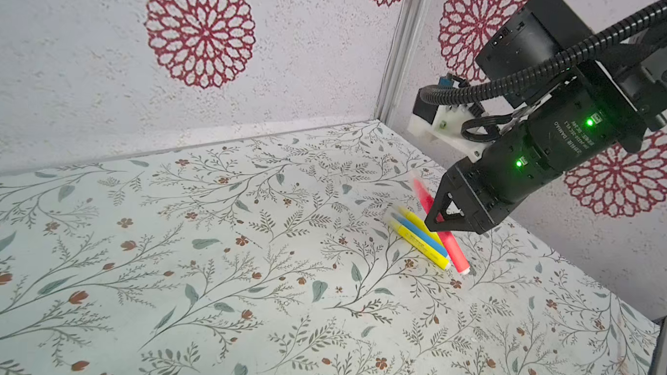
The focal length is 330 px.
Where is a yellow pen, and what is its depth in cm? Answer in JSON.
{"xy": [393, 224], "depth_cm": 55.4}
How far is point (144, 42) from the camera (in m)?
0.49
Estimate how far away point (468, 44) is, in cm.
72.1
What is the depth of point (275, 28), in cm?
60.3
